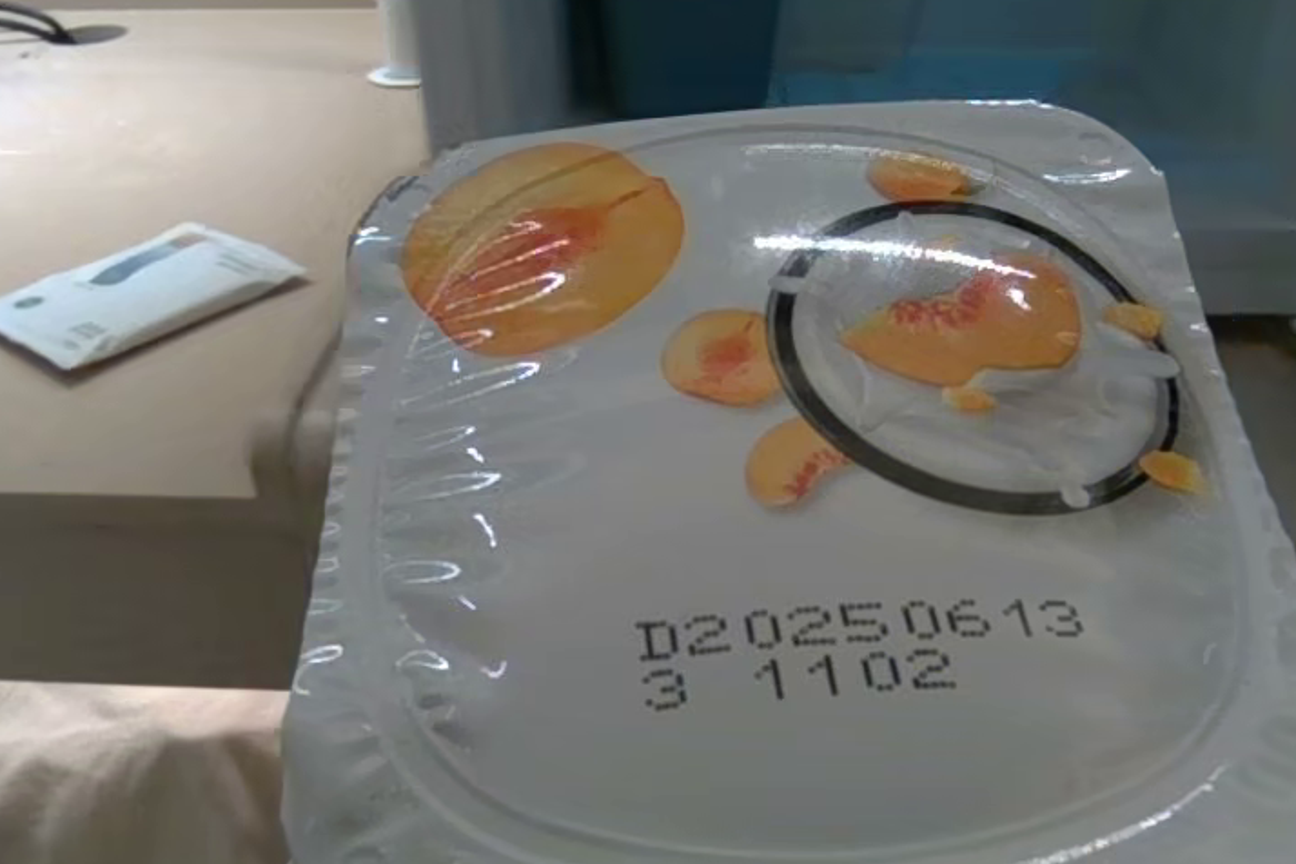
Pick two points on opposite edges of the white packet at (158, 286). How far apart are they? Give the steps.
True size: about 12.0 cm
Edge pixels: (9, 340), (265, 248)
Size in pixels = sqrt((265 - 9)^2 + (340 - 248)^2) = 272 px
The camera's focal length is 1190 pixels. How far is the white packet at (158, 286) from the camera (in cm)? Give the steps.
Depth = focal length * true size / size in pixels = 1190 * 12.0 / 272 = 52.5 cm
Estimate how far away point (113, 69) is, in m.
0.817
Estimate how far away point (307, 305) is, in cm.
51.5
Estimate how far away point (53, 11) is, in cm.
94.7
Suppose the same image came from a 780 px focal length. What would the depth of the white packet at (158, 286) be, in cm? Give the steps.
Depth = focal length * true size / size in pixels = 780 * 12.0 / 272 = 34.4 cm
